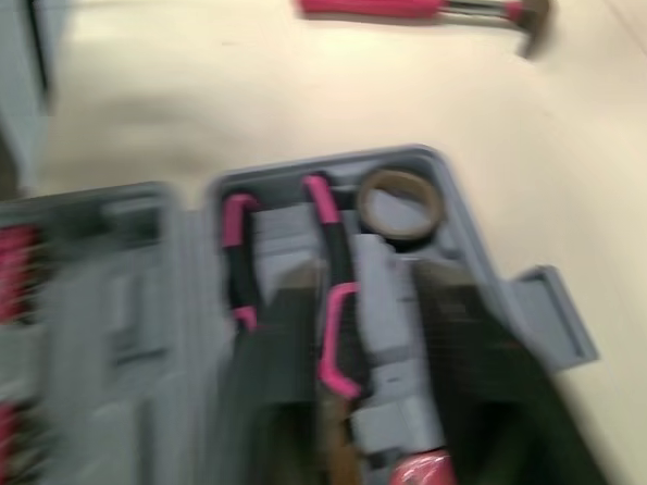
(1) Need depth of point column 356, row 370 from the camera. (in centimetres)
Solution: 16.3 cm
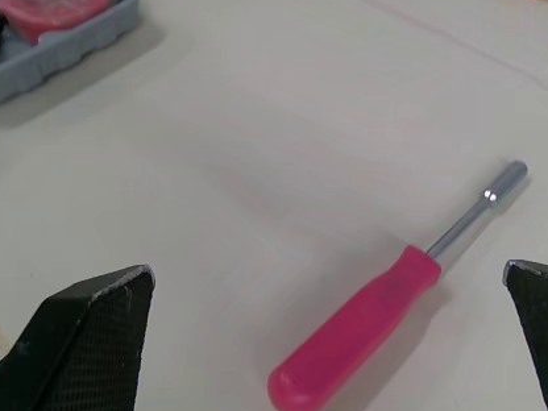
(2) Need depth of point column 154, row 95 from the camera. (in centimetres)
Solution: 28.0 cm
